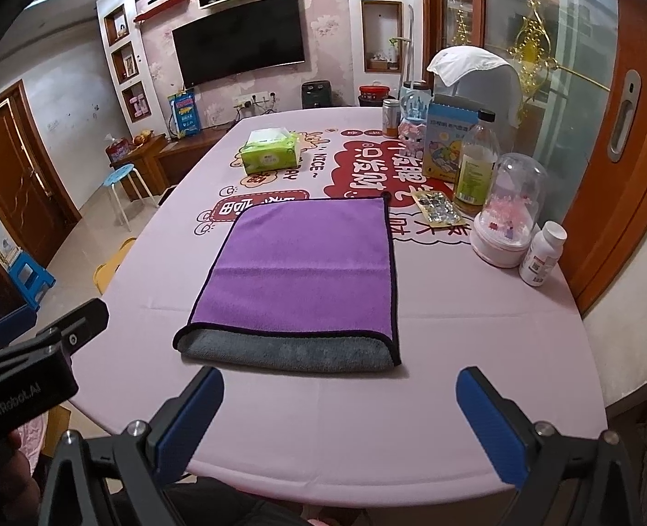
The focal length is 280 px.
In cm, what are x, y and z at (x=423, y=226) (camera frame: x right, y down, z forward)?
(17.6, -6.6, 47.5)

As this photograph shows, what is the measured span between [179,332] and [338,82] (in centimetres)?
228.6

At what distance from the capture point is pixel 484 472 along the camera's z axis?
0.202m

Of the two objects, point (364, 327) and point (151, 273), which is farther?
point (151, 273)

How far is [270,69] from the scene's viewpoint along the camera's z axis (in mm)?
1924

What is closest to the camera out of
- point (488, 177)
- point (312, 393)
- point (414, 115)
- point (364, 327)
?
point (312, 393)

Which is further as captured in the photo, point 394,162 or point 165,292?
point 394,162

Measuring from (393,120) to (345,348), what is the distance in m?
0.671

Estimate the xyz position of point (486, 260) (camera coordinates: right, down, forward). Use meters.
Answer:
(0.263, -0.009, 0.401)

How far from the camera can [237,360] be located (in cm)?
32.4

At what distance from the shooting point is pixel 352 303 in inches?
14.79

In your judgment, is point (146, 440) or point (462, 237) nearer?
point (146, 440)

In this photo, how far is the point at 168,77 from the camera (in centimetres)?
191.0

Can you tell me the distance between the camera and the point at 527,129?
1.838 ft

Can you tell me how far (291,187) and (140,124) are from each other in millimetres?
2731

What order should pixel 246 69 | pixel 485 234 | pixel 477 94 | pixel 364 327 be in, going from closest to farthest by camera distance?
1. pixel 364 327
2. pixel 485 234
3. pixel 477 94
4. pixel 246 69

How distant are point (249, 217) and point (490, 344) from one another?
468mm

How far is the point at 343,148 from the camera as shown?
0.724 m

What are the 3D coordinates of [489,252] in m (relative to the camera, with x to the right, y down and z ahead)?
(0.262, -0.022, 0.389)

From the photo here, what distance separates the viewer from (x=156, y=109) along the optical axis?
2.092m

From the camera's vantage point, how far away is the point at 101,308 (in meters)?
0.122

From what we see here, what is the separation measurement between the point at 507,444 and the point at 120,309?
57.1cm

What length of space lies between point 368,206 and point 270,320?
0.282 meters
